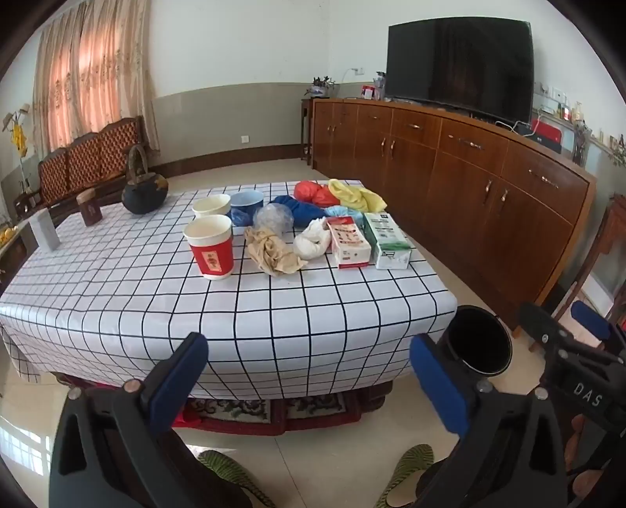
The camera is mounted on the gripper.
How far back from the lens is point [315, 116]?
Answer: ~84 inches
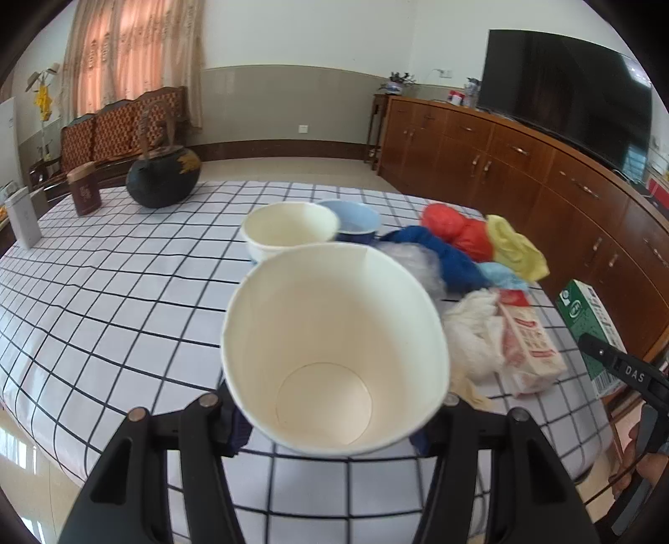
How far back from the lens is point [372, 483]?
Answer: ~5 inches
